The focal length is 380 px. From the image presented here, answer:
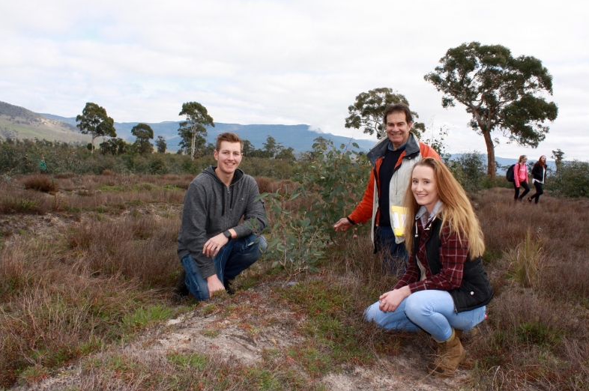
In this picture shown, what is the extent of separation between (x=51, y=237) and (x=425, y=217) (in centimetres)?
500

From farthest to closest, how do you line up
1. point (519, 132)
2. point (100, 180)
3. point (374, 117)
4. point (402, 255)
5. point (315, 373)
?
point (374, 117) > point (519, 132) > point (100, 180) > point (402, 255) > point (315, 373)

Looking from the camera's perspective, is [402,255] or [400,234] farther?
[402,255]

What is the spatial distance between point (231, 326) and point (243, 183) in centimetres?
149

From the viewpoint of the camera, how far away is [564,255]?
15.9ft

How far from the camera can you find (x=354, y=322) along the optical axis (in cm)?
275

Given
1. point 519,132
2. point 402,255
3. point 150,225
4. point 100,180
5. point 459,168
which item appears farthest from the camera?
point 519,132

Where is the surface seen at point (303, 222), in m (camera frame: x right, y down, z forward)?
(0.09, 0.24, 3.42)

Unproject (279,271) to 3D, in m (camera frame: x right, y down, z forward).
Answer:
(-0.15, 0.78, 3.84)

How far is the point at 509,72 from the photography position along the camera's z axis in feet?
75.5

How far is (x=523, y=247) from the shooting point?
4641 mm

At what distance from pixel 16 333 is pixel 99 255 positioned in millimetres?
1713

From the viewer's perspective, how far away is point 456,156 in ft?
54.6

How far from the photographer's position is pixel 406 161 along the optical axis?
10.9ft

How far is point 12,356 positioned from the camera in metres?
2.08

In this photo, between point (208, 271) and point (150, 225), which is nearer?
point (208, 271)

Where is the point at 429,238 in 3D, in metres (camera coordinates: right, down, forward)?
(0.89, 0.29, 2.48)

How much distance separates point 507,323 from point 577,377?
78 cm

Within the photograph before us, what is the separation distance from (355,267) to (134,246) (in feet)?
8.44

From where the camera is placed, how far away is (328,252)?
14.2ft

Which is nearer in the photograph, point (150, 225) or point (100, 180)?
point (150, 225)

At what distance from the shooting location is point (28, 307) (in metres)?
2.40

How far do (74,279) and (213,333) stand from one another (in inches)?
56.6
